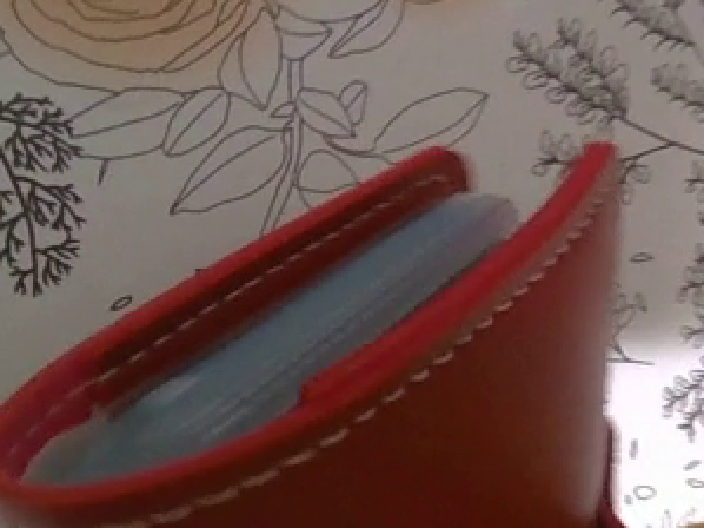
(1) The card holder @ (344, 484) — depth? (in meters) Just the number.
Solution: 0.078
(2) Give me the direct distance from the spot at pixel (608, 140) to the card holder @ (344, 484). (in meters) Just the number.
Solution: 0.096
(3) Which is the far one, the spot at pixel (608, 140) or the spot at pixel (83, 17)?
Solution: spot at pixel (608, 140)
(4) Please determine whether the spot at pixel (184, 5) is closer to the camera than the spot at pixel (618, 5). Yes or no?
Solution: yes
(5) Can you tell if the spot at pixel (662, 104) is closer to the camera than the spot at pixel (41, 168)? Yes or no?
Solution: no
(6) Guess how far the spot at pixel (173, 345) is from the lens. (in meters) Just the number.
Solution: 0.109
